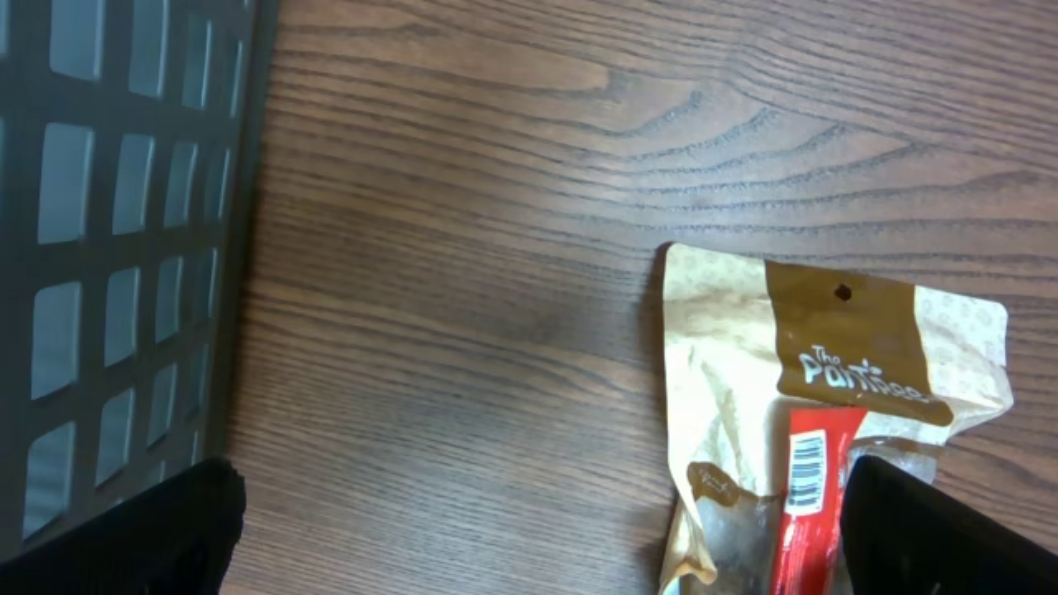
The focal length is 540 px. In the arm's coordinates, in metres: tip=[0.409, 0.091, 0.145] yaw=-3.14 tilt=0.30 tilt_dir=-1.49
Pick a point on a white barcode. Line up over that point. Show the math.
White barcode: at (810, 488)
Going straight down, the gripper lands at: (537, 321)
Gap right in the picture ≈ 0.049 m
Gap up in the picture ≈ 0.002 m
Picture right, in the arm's axes = (cos(yaw), sin(yaw)) = (cos(-3.14), sin(-3.14)) = (-1.000, -0.002)
Picture up, in the arm's axes = (-sin(yaw), cos(yaw)) = (0.002, -1.000)
Move = gap right · picture right + gap up · picture up = 0.049 · (-1.000, -0.002) + 0.002 · (0.002, -1.000) = (-0.049, -0.002) m
New position = tip + move = (0.409, 0.091) + (-0.049, -0.002) = (0.360, 0.089) m
Length of the move = √((-0.049)² + (-0.002)²) = 0.049 m
Lined up before the move (within 0.02 m)? 0.049 ≥ 0.02, so no
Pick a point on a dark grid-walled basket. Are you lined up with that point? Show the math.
Dark grid-walled basket: at (134, 75)
Going straight down, the gripper lands at: (537, 321)
Gap right in the picture ≈ -0.103 m
Gap up in the picture ≈ 0.082 m
Picture right, in the arm's axes = (cos(yaw), sin(yaw)) = (cos(-3.14), sin(-3.14)) = (-1.000, -0.002)
Picture up, in the arm's axes = (-sin(yaw), cos(yaw)) = (0.002, -1.000)
Move = gap right · picture right + gap up · picture up = -0.103 · (-1.000, -0.002) + 0.082 · (0.002, -1.000) = (0.103, -0.082) m
New position = tip + move = (0.409, 0.091) + (0.103, -0.082) = (0.512, 0.009) m
Length of the move = √(0.103² + (-0.082)²) = 0.132 m
Lined up (within 0.02 m)? 0.132 ≥ 0.02, so no
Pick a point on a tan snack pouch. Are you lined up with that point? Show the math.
Tan snack pouch: at (791, 336)
Going straight down, the gripper lands at: (537, 321)
Gap right in the picture ≈ 0.105 m
Gap up in the picture ≈ 0.000 m
Picture right, in the arm's axes = (cos(yaw), sin(yaw)) = (cos(-3.14), sin(-3.14)) = (-1.000, -0.002)
Picture up, in the arm's axes = (-sin(yaw), cos(yaw)) = (0.002, -1.000)
Move = gap right · picture right + gap up · picture up = 0.105 · (-1.000, -0.002) + 0.000 · (0.002, -1.000) = (-0.105, 0.000) m
New position = tip + move = (0.409, 0.091) + (-0.105, 0.000) = (0.304, 0.091) m
Length of the move = √((-0.105)² + 0.000²) = 0.105 m
Lined up (within 0.02 m)? 0.105 ≥ 0.02, so no
